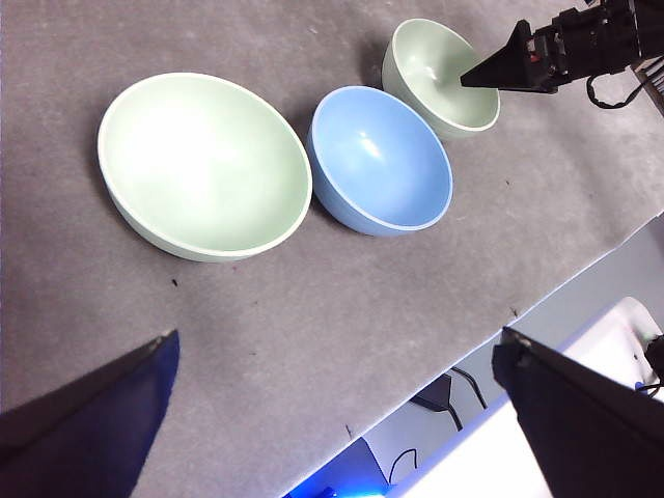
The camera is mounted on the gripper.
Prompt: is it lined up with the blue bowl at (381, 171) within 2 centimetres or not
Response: No.

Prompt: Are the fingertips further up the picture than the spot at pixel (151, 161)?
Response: No.

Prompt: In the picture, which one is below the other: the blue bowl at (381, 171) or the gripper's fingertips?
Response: The gripper's fingertips.

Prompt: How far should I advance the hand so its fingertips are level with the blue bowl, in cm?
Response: 32.3 centimetres.

